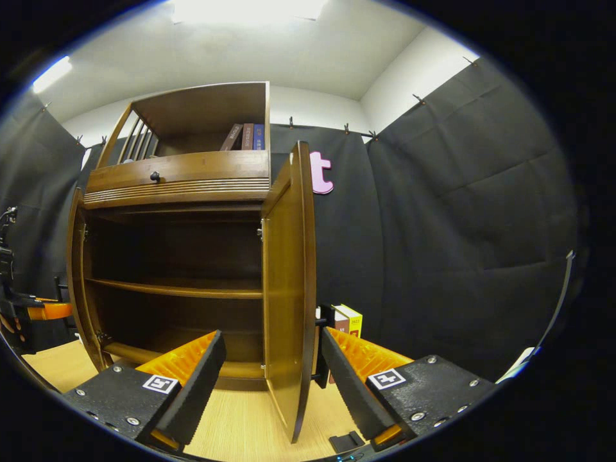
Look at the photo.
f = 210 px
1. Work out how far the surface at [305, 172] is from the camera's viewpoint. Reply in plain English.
The camera is 18.3 centimeters from the surface at [305, 172].
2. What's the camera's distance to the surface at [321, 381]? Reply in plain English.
Its depth is about 19.9 centimeters.
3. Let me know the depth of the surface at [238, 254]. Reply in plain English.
Close to 80.1 centimeters.
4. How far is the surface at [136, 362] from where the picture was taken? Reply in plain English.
The surface at [136, 362] sits about 30.2 centimeters away.
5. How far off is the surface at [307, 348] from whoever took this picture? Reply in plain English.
The camera is 16.3 centimeters from the surface at [307, 348].
